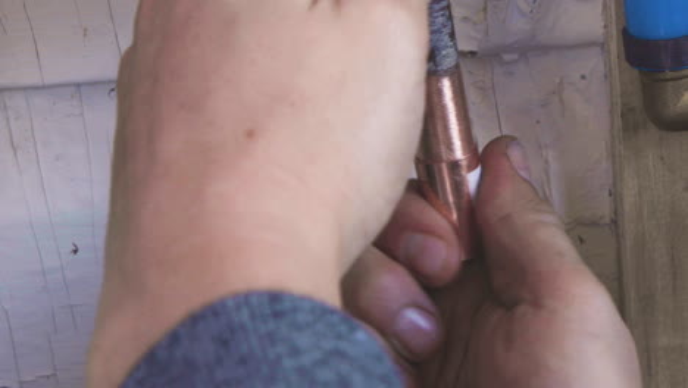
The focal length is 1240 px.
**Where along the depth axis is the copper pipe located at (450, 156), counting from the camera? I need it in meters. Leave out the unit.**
0.480

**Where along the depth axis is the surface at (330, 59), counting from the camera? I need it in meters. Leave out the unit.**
0.407

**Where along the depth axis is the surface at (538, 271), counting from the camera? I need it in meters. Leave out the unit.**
0.484

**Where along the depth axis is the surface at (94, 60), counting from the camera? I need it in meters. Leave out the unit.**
0.569

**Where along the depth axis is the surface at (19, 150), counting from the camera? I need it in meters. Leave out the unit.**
0.590

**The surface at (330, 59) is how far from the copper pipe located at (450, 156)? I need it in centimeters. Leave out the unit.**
9.1

